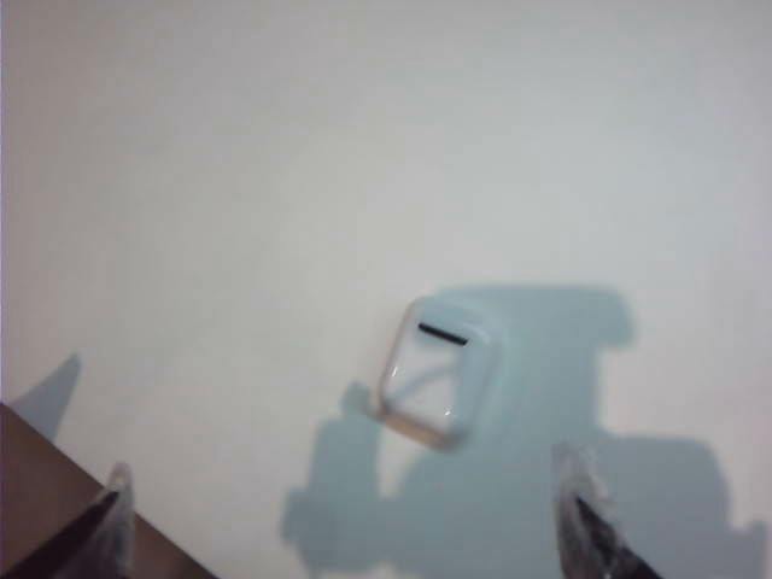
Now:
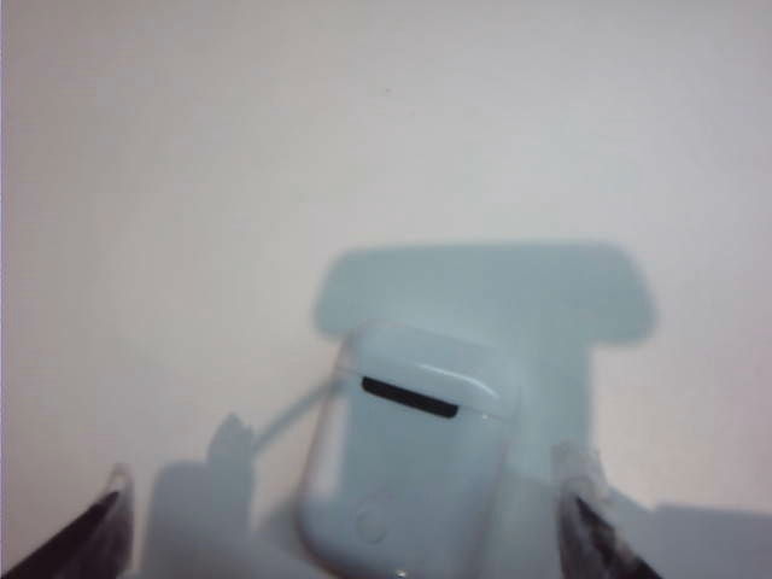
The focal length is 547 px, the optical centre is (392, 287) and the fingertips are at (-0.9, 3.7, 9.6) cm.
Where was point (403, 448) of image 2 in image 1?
[437, 358]
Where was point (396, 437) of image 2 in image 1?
[434, 353]
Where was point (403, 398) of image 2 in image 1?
[440, 334]
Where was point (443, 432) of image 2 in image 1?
[459, 351]
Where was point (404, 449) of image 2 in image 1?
[438, 359]
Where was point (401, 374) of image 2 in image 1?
[438, 322]
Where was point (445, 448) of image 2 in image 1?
[460, 359]
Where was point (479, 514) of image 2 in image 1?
[475, 394]
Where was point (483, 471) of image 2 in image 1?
[479, 372]
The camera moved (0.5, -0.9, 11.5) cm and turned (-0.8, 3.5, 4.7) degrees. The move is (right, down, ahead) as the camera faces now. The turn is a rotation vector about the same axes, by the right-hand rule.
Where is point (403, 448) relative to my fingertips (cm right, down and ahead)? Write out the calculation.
Same point in image 1: (437, 358)
Lens distortion: small
Without the rotation = (437, 358) rotated by (0.8, -3.5, -4.7) degrees = (409, 347)
Disparity in y = 347 - 448 = -101 px
Pixels from centre = 347 - 287 = 60 px
Depth = (focal length * move down - pixels from centre * move ahead) / disparity = (547 * (-0.9) - 60 * 11.5) / (-101) = (-492.3 - 690) / (-101) = -1182.3 / (-101) = 11.7 cm
Right of the camera = (x - centre x) * depth / focal length = (403 - 392) * 11.7 / 547 = 0.2 cm
Down from the camera = (y - centre y) * depth / focal length = (448 - 287) * 11.7 / 547 = 3.4 cm
Offset = (right, down, depth) - fingertips = (0.2, 3.4, 11.7) - (-0.9, 3.7, 9.6) = (1.1, -0.3, 2.1) cm
Between the fingers? no
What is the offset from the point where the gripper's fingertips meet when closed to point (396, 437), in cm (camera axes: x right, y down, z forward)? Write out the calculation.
Same point in image 1: (434, 353)
Lens distortion: small
Without the rotation = (434, 353) rotated by (0.8, -3.5, -4.7) degrees = (405, 343)
Disparity in y = 343 - 437 = -94 px
Pixels from centre = 343 - 287 = 56 px
Depth = (focal length * move down - pixels from centre * move ahead) / disparity = (547 * (-0.9) - 56 * 11.5) / (-94) = (-492.3 - 644) / (-94) = -1136.3 / (-94) = 12.1 cm
Right of the camera = (x - centre x) * depth / focal length = (396 - 392) * 12.1 / 547 = 0.1 cm
Down from the camera = (y - centre y) * depth / focal length = (437 - 287) * 12.1 / 547 = 3.3 cm
Offset = (right, down, depth) - fingertips = (0.1, 3.3, 12.1) - (-0.9, 3.7, 9.6) = (1.0, -0.4, 2.5) cm
Between the fingers? no
